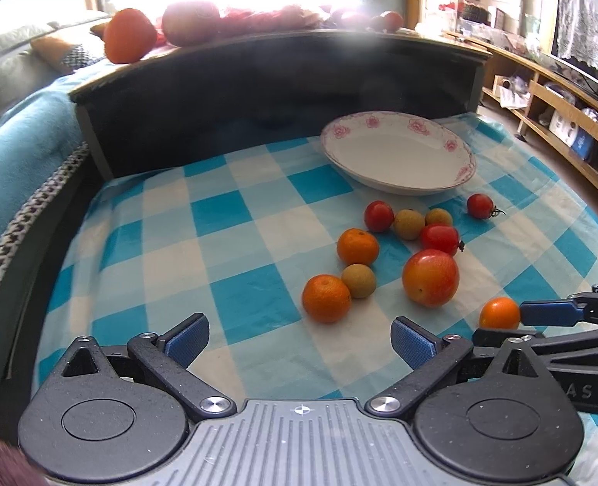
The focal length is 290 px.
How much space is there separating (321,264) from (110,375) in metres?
0.184

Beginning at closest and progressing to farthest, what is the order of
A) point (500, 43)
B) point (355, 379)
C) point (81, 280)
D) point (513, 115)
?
point (355, 379) → point (81, 280) → point (500, 43) → point (513, 115)

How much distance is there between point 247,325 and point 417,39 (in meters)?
0.407

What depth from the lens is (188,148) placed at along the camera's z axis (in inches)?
14.26

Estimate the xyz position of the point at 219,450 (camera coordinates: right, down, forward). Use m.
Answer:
(-0.016, 0.040, 0.044)

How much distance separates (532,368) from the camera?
61 millimetres

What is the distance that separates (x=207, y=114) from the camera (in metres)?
0.335

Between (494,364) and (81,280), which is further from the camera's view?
(81,280)

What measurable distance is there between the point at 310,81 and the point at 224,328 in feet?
1.014

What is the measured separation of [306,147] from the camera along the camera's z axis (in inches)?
14.12

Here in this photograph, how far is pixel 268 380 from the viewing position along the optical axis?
168 millimetres

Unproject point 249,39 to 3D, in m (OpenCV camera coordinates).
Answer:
(-0.060, -0.242, 0.279)

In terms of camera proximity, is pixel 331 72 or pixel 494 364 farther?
pixel 331 72

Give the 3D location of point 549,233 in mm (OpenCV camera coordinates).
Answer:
(282, -14, 235)

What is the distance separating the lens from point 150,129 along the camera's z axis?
33.9 centimetres

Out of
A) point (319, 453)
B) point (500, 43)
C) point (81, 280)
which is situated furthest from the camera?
point (500, 43)

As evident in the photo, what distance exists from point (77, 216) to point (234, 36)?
0.329 metres

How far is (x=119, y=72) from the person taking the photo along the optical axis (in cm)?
26.6

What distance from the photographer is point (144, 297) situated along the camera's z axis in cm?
20.9

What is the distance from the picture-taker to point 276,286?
21.7cm

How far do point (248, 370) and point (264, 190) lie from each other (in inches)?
7.43

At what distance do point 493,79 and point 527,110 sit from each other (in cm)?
38.7

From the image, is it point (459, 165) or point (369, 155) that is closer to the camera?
point (459, 165)
